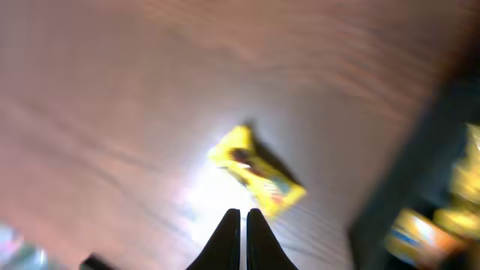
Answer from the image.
1. how much distance between gripper fingers and the yellow Apollo cake packet at <277, 192>
I need it in inches. No need to be exact. Number only.
7
